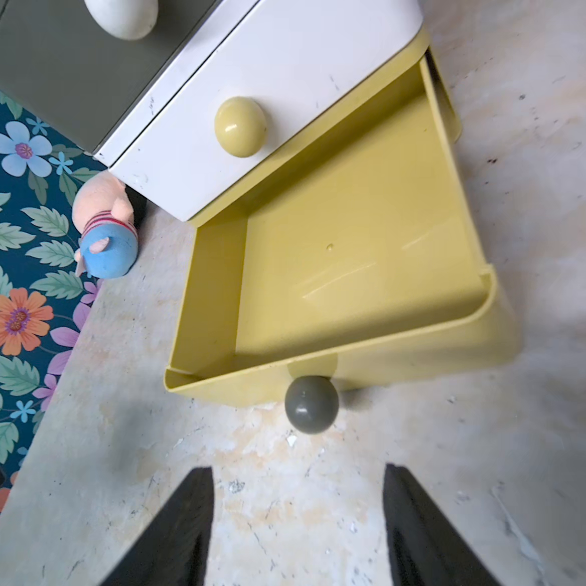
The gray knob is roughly 2.8 centimeters across.
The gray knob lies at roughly 16.7 centimeters from the camera.
